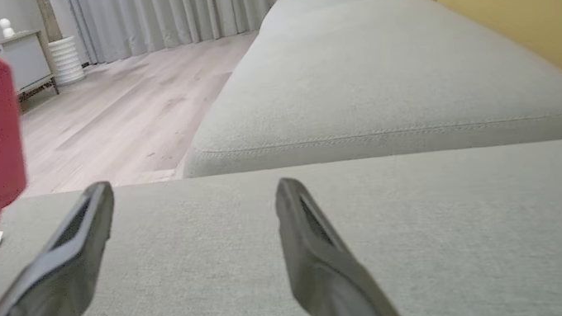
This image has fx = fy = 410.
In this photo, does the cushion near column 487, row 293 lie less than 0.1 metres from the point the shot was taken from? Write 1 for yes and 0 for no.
0

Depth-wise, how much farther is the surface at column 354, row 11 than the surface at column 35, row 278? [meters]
About 1.170 metres further away.

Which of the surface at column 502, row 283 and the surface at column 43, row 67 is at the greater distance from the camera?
My answer is the surface at column 43, row 67.

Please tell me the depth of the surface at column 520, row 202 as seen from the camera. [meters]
About 0.318 metres from the camera.

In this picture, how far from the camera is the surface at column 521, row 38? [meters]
Around 0.843 metres.

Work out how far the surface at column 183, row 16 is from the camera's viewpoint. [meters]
Roughly 3.533 metres.

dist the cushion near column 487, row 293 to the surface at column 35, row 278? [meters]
Around 0.239 metres.

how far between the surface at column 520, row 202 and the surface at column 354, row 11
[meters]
Around 1.024 metres, point to point.

